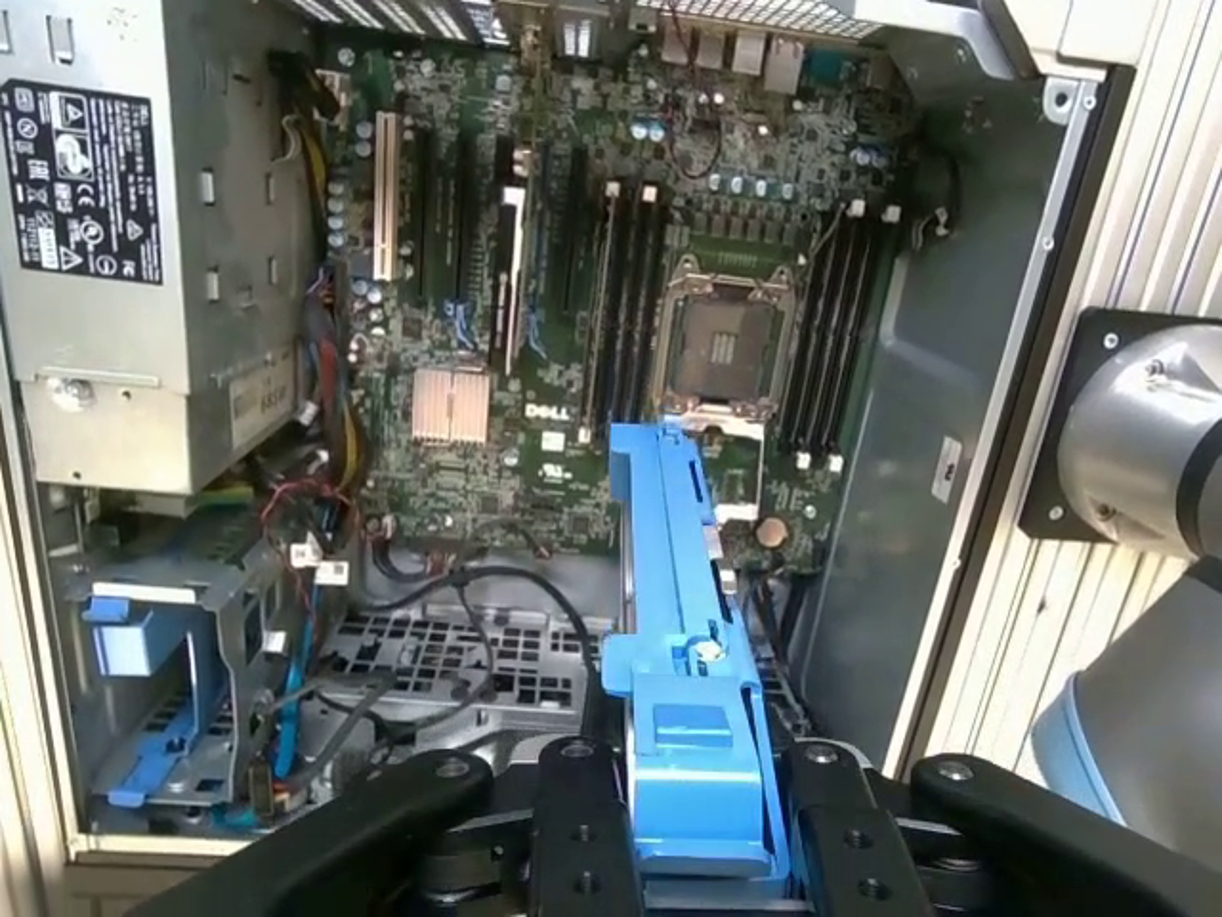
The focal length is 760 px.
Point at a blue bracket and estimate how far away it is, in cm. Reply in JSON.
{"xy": [701, 774], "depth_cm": 10.8}
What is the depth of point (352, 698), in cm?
43.6
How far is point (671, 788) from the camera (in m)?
0.107
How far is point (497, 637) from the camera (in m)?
0.511
